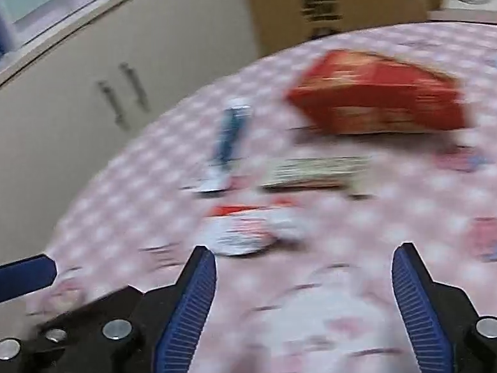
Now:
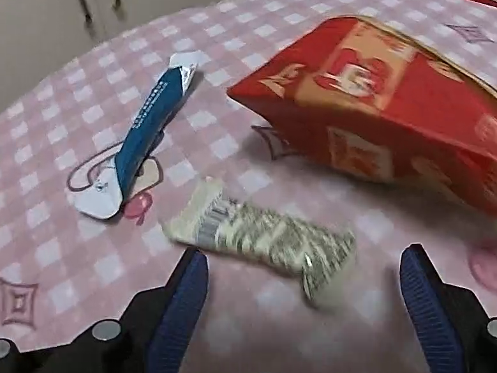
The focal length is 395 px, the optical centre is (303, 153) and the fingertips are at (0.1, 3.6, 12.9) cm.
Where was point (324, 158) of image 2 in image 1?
[335, 130]
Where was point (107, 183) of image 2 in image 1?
[213, 175]
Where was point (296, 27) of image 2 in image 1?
[302, 69]
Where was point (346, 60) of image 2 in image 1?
[338, 69]
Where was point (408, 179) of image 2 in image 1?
[387, 125]
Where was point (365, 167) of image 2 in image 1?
[360, 125]
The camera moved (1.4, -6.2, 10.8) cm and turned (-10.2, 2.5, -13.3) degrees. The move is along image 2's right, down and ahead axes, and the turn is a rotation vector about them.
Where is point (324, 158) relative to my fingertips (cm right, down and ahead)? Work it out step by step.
In image 1: (335, 130)
Lens distortion: small
With the camera's turn undone = (335, 130) rotated by (10.2, -2.5, 13.3) degrees = (331, 65)
Parallax in y = 65 − 158 = -93 px
Pixels from centre = 65 − 153 = -88 px
Depth = (focal length × move down − pixels from centre × move ahead) / parallax = (395 × (-6.2) − (-88) × 10.8) / (-93) = (-2449 − (-950.4)) / (-93) = -1498.6 / (-93) = 16.1 cm
Right of the camera = (x − centre x) × depth / focal length = (324 − 303) × 16.1 / 395 = 0.9 cm
Down from the camera = (y − centre y) × depth / focal length = (158 − 153) × 16.1 / 395 = 0.2 cm
Offset = (right, down, depth) − fingertips = (0.9, 0.2, 16.1) − (0.1, 3.6, 12.9) = (0.8, -3.4, 3.2) cm
Between the fingers? no
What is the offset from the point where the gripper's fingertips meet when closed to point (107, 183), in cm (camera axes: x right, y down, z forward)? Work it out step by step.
In image 1: (213, 175)
Lens distortion: significant, but it mostly cancels in the depth
With the camera's turn undone = (213, 175) rotated by (10.2, -2.5, 13.3) degrees = (199, 81)
Parallax in y = 81 − 183 = -102 px
Pixels from centre = 81 − 153 = -72 px
Depth = (focal length × move down − pixels from centre × move ahead) / parallax = (395 × (-6.2) − (-72) × 10.8) / (-102) = (-2449 − (-777.6)) / (-102) = -1671.4 / (-102) = 16.4 cm
Right of the camera ≈ -9.0 cm
Down from the camera ≈ 1.4 cm
Offset = (right, down, depth) − fingertips = (-9.0, 1.4, 16.4) − (0.1, 3.6, 12.9) = (-9.1, -2.2, 3.5) cm
Between the fingers? no
